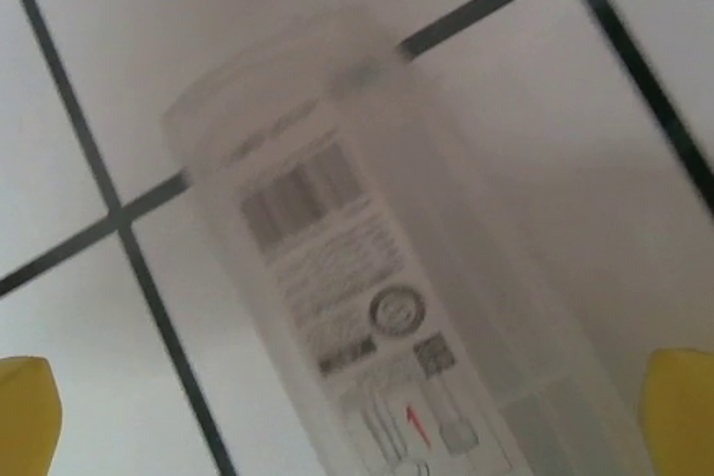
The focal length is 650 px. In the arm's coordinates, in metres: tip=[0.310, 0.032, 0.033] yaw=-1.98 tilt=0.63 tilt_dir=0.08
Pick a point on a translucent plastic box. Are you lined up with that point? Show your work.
Translucent plastic box: pixel (459, 408)
Spot straight below the gripper: (391, 351)
Error right in the image ≈ 0.012 m
Error up in the image ≈ -0.009 m
Image right, in the arm's axes = (cos(yaw), sin(yaw)) = (cos(-1.98), sin(-1.98)) = (-0.398, -0.917)
Image up, in the arm's axes = (-sin(yaw), cos(yaw)) = (0.917, -0.398)
Move = error right × image right + error up × image up = 0.012 × (-0.398, -0.917) + (-0.009) × (0.917, -0.398) = (-0.013, -0.007) m
Target = tip + move = (0.310, 0.032) + (-0.013, -0.007) = (0.297, 0.025) m
Distance to move = √((-0.013)² + (-0.007)²) = 0.015 m
Lined up (within 0.02 m)? 0.015 < 0.02, so yes
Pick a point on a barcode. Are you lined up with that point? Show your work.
Barcode: pixel (298, 198)
Spot straight below the gripper: (391, 351)
Error right in the image ≈ -0.017 m
Error up in the image ≈ 0.027 m
Image right, in the arm's axes = (cos(yaw), sin(yaw)) = (cos(-1.98), sin(-1.98)) = (-0.398, -0.917)
Image up, in the arm's axes = (-sin(yaw), cos(yaw)) = (0.917, -0.398)
Move = error right × image right + error up × image up = -0.017 × (-0.398, -0.917) + 0.027 × (0.917, -0.398) = (0.032, 0.005) m
Target = tip + move = (0.310, 0.032) + (0.032, 0.005) = (0.342, 0.037) m
Distance to move = √(0.032² + 0.005²) = 0.032 m
Lined up (within 0.02 m)? 0.032 ≥ 0.02, so no
